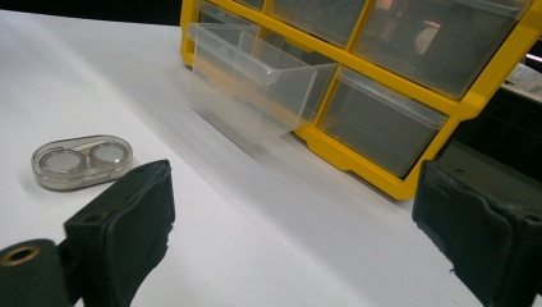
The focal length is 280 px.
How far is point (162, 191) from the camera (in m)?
0.084
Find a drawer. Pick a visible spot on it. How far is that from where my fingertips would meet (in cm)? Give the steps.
Where the fingertips would meet: pixel (292, 169), depth ≈ 11.2 cm
Drawer: pixel (377, 120), depth ≈ 29.5 cm
Ahead = object depth - fingertip depth = 29.5 - 11.2 = 18.3 cm
Right of the fingertips ≈ 10.5 cm
Down from the fingertips ≈ -4.1 cm
Straight-line distance = √(ahead² + right² + down²) = √(18.3² + 10.5² + (-4.1)²) = 21.5 cm
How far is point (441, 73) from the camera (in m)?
0.252
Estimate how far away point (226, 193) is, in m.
0.243
